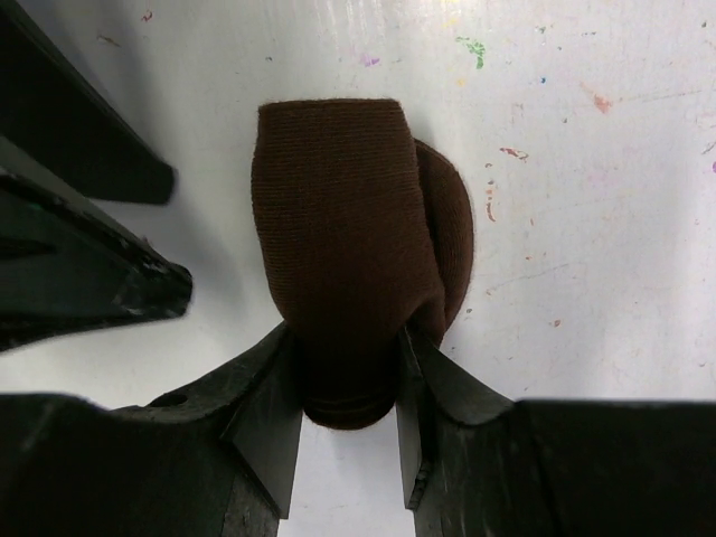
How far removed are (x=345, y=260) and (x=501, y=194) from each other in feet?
0.198

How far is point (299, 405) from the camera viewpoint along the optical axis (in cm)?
13.0

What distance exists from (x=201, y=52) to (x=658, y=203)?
0.145 meters

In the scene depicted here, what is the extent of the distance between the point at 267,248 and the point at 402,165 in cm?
3.9

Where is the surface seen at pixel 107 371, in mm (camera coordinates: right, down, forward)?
(-105, 43, 177)

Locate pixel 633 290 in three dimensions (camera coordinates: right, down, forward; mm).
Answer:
(90, 8, 147)

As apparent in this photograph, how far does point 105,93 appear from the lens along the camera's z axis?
133mm

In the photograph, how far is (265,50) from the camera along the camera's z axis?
12.6cm

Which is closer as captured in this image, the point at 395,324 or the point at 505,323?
the point at 395,324

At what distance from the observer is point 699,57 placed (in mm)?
119

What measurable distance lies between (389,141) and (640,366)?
128 millimetres

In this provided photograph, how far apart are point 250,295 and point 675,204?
0.469 ft

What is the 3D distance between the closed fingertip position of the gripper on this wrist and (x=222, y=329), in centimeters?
5.2

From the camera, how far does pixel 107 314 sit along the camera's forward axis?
98mm

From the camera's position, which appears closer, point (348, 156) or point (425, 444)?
point (425, 444)

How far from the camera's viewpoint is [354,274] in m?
0.109

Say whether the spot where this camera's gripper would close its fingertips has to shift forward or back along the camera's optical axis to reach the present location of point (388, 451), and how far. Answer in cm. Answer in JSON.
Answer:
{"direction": "forward", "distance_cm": 3.4}

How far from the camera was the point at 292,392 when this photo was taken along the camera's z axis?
12.0 cm

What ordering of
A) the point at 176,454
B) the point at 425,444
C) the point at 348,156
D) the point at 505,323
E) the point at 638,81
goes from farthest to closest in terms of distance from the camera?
the point at 505,323 > the point at 638,81 > the point at 348,156 > the point at 425,444 > the point at 176,454

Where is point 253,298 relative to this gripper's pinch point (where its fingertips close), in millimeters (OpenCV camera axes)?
(-36, -7, 9)

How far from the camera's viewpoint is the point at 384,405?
122mm

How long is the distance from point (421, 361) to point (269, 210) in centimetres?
5.1

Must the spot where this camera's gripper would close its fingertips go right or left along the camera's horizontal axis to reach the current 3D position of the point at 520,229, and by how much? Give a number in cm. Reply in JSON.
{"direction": "right", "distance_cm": 5.5}

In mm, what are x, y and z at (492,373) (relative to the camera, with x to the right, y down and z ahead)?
(47, 40, 164)

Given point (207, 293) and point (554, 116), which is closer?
point (554, 116)

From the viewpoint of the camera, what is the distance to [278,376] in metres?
0.102

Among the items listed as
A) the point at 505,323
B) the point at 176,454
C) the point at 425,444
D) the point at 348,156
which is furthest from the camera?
the point at 505,323
